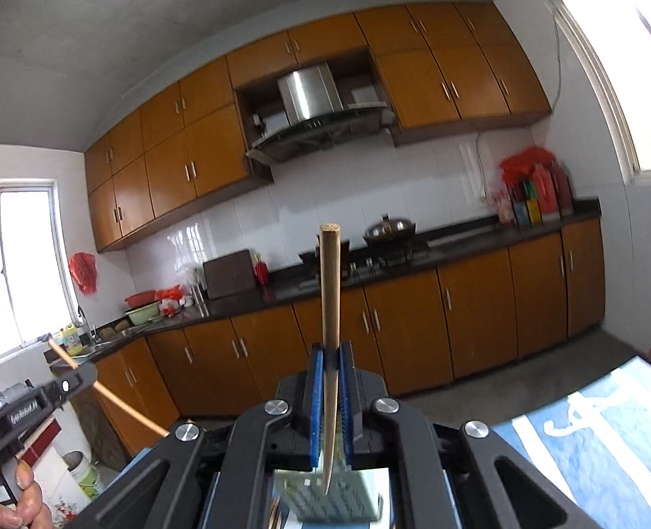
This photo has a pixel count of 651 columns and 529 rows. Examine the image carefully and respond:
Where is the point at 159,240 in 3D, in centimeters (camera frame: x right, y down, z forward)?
(-147.2, -23.0, 226.8)

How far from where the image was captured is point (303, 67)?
1559mm

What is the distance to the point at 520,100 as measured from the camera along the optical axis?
4.338ft

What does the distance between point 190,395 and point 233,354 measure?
562mm

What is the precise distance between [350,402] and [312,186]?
6.578 ft

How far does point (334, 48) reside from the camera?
1.466 metres

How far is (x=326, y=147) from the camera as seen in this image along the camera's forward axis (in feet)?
6.278

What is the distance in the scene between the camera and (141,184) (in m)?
1.794

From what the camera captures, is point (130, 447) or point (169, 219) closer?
point (130, 447)

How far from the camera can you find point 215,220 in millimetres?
2149

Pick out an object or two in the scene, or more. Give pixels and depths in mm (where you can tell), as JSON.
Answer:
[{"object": "pale green perforated holder", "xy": [332, 495], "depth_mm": 281}, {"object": "bench", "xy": [613, 442]}]

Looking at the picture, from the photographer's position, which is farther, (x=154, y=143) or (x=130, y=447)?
(x=154, y=143)

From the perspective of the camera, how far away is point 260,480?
1.97 inches

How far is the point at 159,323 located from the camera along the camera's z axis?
1821mm

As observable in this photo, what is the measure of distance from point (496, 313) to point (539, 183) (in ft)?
2.854

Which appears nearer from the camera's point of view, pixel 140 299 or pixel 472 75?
pixel 472 75

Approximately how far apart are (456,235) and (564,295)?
863mm

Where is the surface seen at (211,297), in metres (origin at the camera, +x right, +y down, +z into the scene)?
(-0.889, 0.248, 2.119)
